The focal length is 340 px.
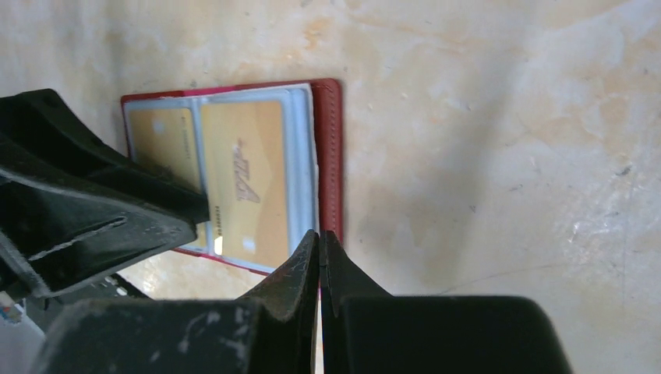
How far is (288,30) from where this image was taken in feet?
0.53

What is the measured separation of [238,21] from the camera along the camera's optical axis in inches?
6.84

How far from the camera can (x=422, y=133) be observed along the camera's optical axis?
14.2cm

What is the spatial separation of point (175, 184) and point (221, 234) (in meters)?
0.04

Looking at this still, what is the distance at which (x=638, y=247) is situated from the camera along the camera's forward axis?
116 mm

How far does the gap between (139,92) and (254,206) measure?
11.9 centimetres

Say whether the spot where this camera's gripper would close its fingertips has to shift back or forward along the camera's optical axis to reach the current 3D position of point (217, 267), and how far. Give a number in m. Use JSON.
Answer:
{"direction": "forward", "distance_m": 0.068}

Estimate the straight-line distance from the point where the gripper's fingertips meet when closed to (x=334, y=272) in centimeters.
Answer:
5.5

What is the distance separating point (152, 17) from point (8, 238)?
0.466 feet

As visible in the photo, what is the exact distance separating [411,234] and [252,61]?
0.12 metres

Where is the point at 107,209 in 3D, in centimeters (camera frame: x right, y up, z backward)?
(-11.4, -1.1, -17.0)

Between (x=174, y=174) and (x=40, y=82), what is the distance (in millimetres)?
170

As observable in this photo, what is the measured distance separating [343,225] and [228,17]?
0.12 meters

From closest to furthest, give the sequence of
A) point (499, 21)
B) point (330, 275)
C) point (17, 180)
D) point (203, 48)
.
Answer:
1. point (330, 275)
2. point (499, 21)
3. point (17, 180)
4. point (203, 48)

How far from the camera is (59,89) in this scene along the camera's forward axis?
0.26m

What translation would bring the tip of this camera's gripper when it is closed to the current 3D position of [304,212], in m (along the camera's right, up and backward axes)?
(-0.009, 0.009, -0.015)

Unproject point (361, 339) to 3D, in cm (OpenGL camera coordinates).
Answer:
(0.3, -1.4, -3.2)

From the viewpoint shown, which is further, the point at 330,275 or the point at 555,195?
the point at 555,195

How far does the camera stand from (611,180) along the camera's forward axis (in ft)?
0.38

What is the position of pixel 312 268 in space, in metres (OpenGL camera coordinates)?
(-0.006, -0.024, -0.101)

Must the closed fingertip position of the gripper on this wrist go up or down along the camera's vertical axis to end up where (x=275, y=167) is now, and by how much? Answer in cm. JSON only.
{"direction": "up", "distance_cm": 3.1}

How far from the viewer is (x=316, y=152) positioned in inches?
6.32

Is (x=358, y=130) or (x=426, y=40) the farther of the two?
(x=358, y=130)

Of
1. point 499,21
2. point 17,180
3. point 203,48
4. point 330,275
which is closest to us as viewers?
point 330,275

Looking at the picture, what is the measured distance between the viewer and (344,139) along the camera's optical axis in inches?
6.26

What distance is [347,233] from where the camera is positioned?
0.17 m

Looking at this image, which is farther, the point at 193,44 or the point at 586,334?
the point at 193,44
